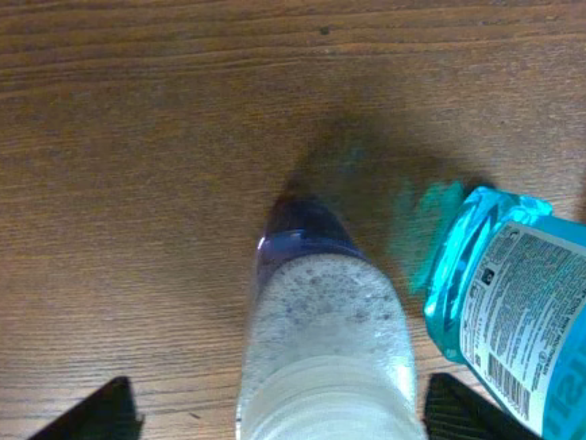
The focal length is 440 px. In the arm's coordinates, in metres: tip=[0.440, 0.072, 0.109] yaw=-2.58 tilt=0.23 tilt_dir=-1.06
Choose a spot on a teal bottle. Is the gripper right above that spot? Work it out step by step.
Teal bottle: pixel (571, 309)
Spot straight below the gripper: (281, 259)
Gap right in the picture ≈ 0.079 m
Gap up in the picture ≈ 0.011 m, after correcting for the viewing angle (in raw pixels, the point is below the landing spot)
Picture right, in the arm's axes = (cos(yaw), sin(yaw)) = (cos(-2.58), sin(-2.58)) = (-0.846, -0.533)
Picture up, in the arm's axes = (-sin(yaw), cos(yaw)) = (0.533, -0.846)
Move = gap right * picture right + gap up * picture up = 0.079 * (-0.846, -0.533) + 0.011 * (0.533, -0.846) = (-0.061, -0.051) m
Target = tip + move = (0.440, 0.072) + (-0.061, -0.051) = (0.379, 0.021) m
Distance to move = sqrt((-0.061)^2 + (-0.051)^2) = 0.080 m
Lined up (within 0.02 m)? 0.080 >= 0.02, so no
